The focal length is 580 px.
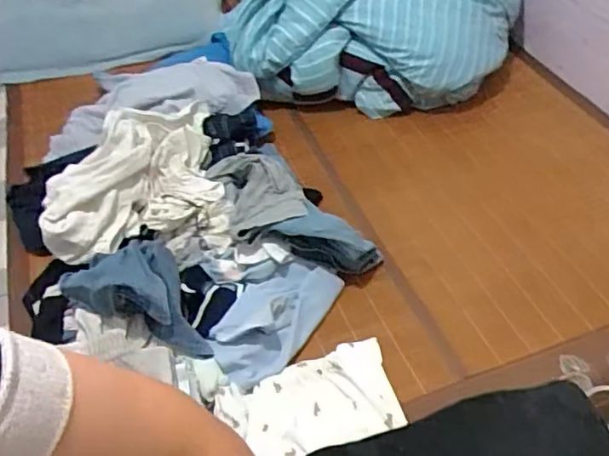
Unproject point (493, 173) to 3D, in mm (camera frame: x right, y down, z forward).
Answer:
(443, -127, 1360)

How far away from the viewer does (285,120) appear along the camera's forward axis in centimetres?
150.6

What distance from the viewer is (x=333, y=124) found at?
1.523 m

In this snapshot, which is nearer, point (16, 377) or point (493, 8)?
point (16, 377)

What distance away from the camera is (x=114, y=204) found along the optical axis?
1.110m

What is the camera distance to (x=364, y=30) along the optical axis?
4.611 feet

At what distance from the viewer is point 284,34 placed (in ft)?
4.634

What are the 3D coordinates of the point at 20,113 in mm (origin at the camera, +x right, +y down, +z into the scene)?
(-767, -310, 1571)

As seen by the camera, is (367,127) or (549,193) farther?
(367,127)

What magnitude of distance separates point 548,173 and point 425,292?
16.81 inches

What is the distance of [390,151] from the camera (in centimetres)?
143.2

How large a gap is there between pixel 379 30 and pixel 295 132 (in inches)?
12.75

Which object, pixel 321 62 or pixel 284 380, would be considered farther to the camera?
pixel 321 62

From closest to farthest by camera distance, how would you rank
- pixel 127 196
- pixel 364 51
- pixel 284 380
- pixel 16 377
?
pixel 16 377, pixel 284 380, pixel 127 196, pixel 364 51

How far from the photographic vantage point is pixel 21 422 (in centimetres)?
25.8

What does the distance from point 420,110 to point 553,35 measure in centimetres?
38.6

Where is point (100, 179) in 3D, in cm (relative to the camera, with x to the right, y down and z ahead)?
(-37.8, -8.9, 108.0)

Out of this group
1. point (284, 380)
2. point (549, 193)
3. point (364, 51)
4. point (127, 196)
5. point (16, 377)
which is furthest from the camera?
point (364, 51)

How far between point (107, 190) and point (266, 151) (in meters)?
0.392

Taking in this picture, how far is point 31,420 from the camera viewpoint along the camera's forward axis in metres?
0.261

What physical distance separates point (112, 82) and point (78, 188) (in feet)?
1.754

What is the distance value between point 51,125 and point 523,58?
4.177 ft

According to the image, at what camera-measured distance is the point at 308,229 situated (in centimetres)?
109.8
